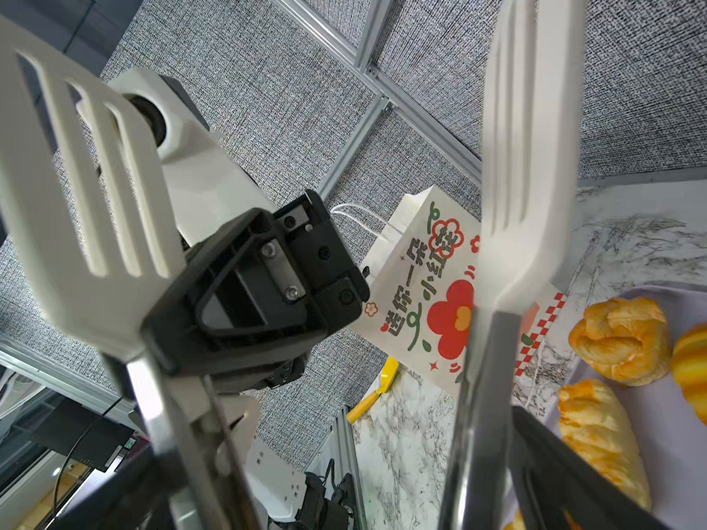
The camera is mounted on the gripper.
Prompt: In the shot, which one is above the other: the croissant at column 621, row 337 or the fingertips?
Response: The croissant at column 621, row 337.

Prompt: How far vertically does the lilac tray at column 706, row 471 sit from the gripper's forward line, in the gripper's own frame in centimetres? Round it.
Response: 17 centimeters down.

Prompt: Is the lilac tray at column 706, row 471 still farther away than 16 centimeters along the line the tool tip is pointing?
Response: No.

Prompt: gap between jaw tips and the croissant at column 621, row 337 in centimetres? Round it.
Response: Roughly 35 centimeters.

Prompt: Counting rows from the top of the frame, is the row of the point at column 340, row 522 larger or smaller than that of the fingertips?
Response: Larger.

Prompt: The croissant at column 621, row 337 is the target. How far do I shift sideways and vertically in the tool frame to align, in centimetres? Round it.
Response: 27 centimeters right; 12 centimeters down.

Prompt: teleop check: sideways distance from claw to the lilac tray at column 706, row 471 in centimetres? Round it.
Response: 28 centimeters right.

